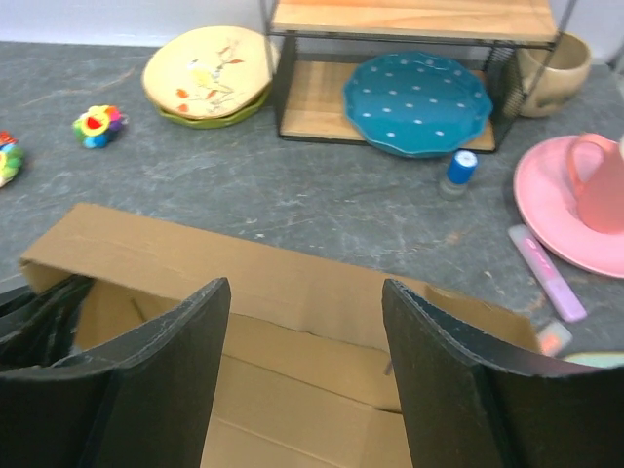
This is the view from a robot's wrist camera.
The cardboard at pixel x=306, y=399 sits 0.258 m from the gripper's fingertips.
